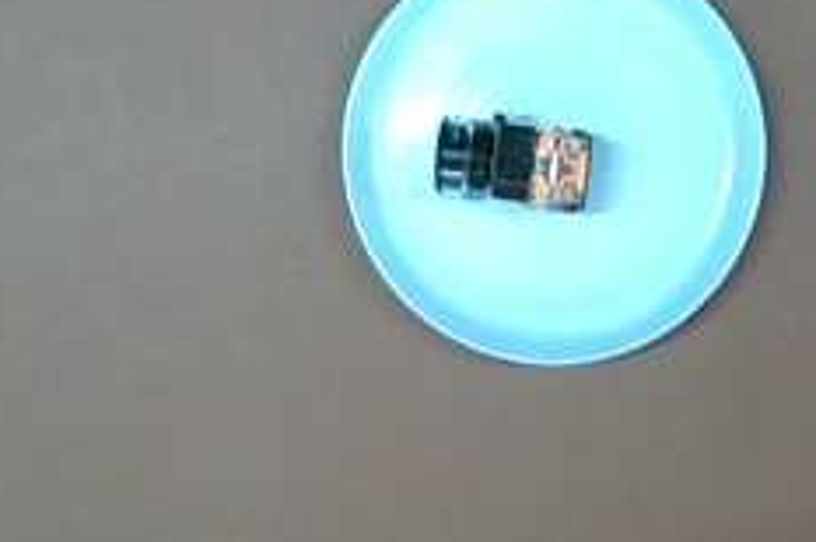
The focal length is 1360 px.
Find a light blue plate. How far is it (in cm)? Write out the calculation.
Pixel: (558, 29)
Edge pixels: (344, 152), (765, 152)
Apparent span = 765 − 344 = 421 px
True span ≈ 18.5 cm
Distance from the camera = focal length × true span / apparent span = 1360 × 18.5 / 421 = 59.8 cm
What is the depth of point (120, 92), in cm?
61.4
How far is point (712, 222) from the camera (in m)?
0.61
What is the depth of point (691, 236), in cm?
61.0
